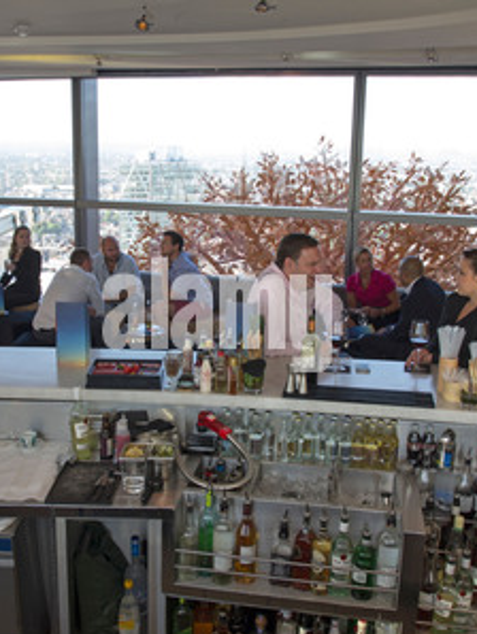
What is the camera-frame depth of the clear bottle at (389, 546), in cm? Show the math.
Edge pixels: (390, 513), (387, 590)
True size parallel to the image plane ≈ 27.7 cm
Size in pixels = √((390 - 387)² + (590 - 513)²) = 77 px
Focal length ≈ 730 px
Distance = focal length × true size / size in pixels = 730 × 27.7 / 77 = 262.6 cm
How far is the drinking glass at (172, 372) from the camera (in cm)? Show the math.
Edge pixels: (172, 349), (172, 389)
True size parallel to the image plane ≈ 17.8 cm
Size in pixels = 389 - 349 = 40 px
Distance = focal length × true size / size in pixels = 730 × 17.8 / 40 = 324.9 cm
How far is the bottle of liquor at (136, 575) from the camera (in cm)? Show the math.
Edge pixels: (133, 534), (140, 615)
True size parallel to the image plane ≈ 33.9 cm
Size in pixels = √((140 - 133)² + (615 - 534)²) = 81 px
Distance = focal length × true size / size in pixels = 730 × 33.9 / 81 = 305.5 cm
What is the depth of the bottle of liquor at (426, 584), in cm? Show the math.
Edge pixels: (434, 553), (423, 623)
True size parallel to the image plane ≈ 26.5 cm
Size in pixels = √((434 - 423)² + (623 - 553)²) = 71 px
Distance = focal length × true size / size in pixels = 730 × 26.5 / 71 = 272.5 cm
